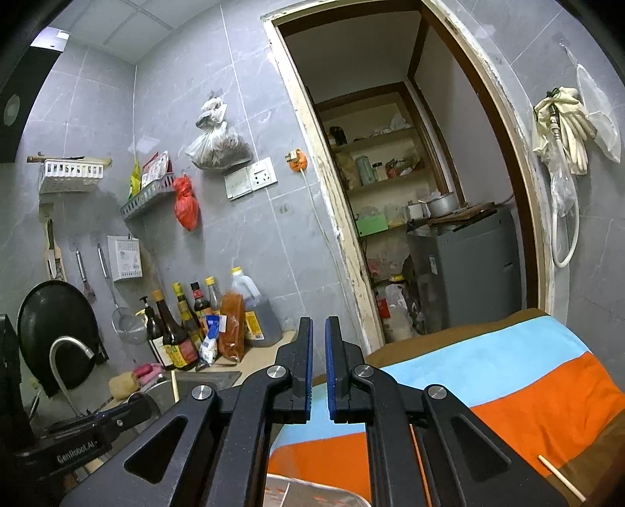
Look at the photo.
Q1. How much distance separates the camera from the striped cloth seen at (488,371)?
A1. About 27.2 cm.

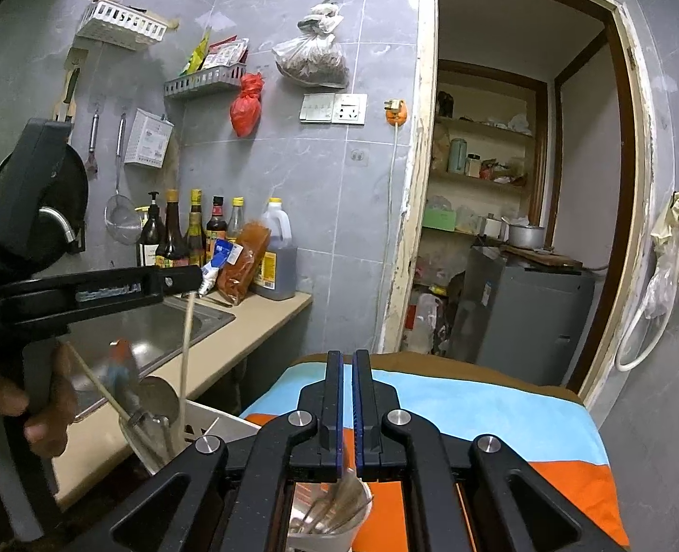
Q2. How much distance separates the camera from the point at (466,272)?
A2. About 145.3 cm.

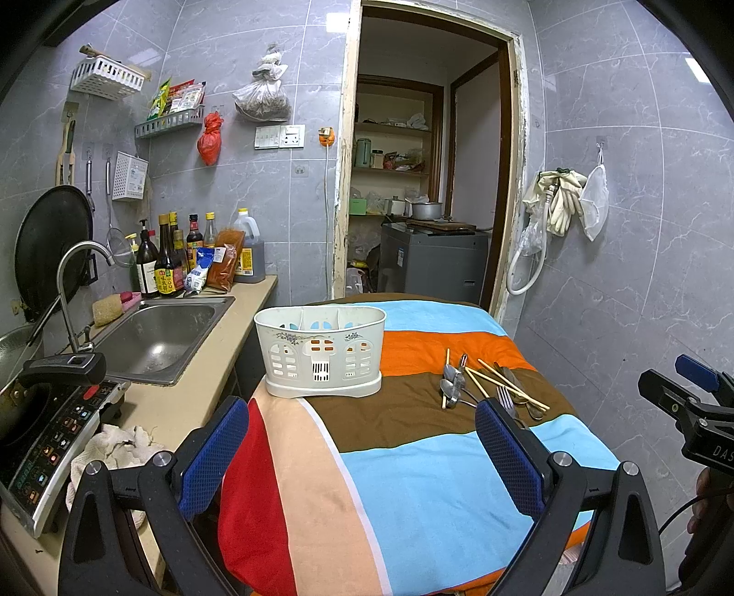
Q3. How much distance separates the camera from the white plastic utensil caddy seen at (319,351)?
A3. About 37.8 cm.

